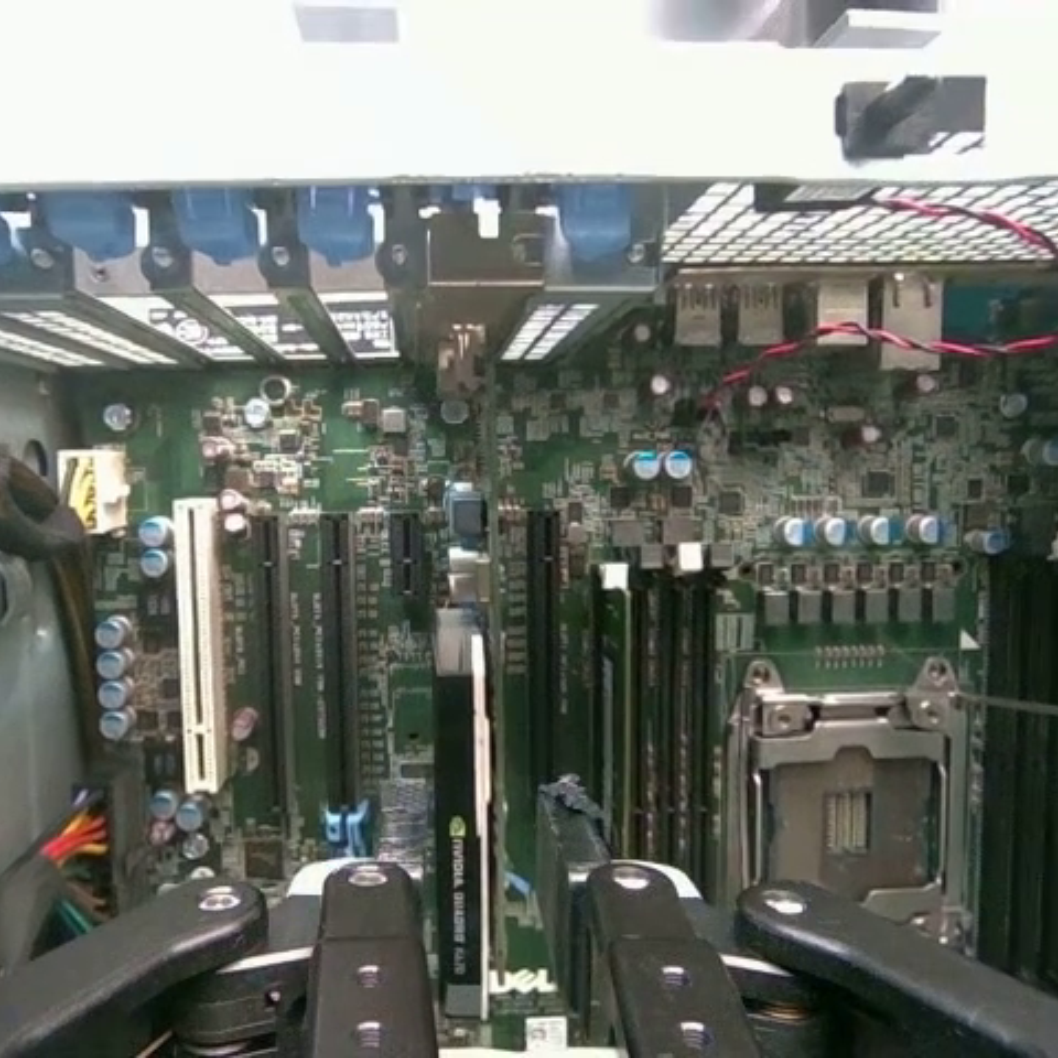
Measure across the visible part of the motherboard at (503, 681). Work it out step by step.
Actual span ≈ 27.2 cm
Edges: (108, 740), (989, 610)
Span in the image = sqrt((989 - 108)^2 + (740 - 610)^2) = 891 px
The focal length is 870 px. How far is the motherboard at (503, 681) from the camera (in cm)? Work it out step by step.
Distance from the camera = focal length * actual span / span in the image = 870 * 27.2 / 891 = 26.6 cm
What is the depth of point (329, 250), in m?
0.142
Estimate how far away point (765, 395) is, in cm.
24.9
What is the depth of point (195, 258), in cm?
14.8
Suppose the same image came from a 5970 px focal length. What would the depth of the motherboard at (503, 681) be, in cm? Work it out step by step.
Distance from the camera = focal length * actual span / span in the image = 5970 * 27.2 / 891 = 182.2 cm
